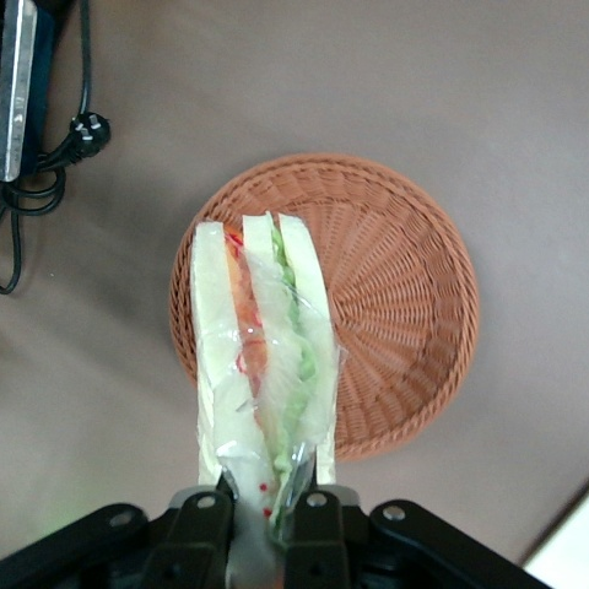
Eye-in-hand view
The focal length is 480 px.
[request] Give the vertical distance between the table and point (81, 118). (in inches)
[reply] Roughly 0.8 inches.
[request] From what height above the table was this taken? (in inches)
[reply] Roughly 19.1 inches.
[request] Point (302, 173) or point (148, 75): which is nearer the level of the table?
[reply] Point (148, 75).
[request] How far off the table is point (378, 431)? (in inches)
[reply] Roughly 1.7 inches.
